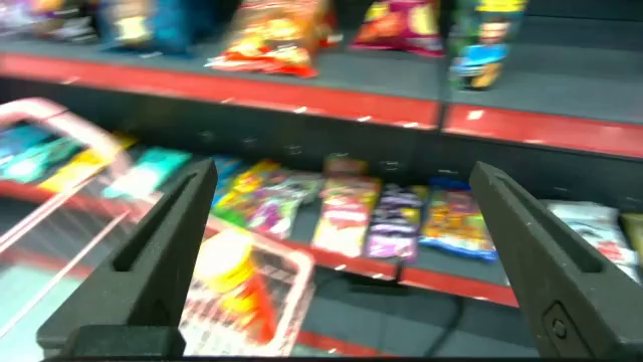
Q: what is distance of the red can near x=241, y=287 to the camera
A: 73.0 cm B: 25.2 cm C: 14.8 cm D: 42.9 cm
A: D
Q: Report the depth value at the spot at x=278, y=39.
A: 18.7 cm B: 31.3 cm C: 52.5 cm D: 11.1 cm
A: C
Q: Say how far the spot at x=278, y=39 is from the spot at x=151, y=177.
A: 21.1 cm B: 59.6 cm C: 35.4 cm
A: B
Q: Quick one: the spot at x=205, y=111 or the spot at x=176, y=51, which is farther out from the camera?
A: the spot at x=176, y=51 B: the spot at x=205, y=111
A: B
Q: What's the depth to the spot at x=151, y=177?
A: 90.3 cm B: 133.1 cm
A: A
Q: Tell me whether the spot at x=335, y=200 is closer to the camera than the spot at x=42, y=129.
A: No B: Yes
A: B
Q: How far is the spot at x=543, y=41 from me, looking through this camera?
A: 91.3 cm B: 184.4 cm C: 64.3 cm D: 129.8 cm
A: C
